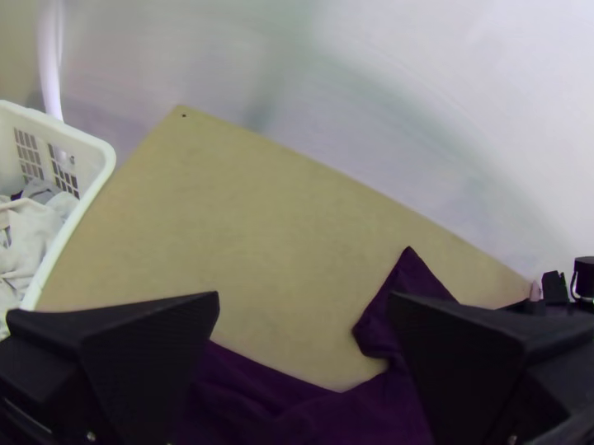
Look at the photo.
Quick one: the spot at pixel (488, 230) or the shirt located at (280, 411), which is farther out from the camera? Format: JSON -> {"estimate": "spot at pixel (488, 230)"}
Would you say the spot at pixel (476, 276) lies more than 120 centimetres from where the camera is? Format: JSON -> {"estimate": false}
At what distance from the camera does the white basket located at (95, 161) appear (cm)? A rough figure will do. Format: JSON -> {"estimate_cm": 34}
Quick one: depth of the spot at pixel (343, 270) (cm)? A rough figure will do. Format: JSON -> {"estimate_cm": 37}
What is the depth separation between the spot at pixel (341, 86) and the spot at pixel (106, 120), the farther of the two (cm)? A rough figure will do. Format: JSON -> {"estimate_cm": 9}
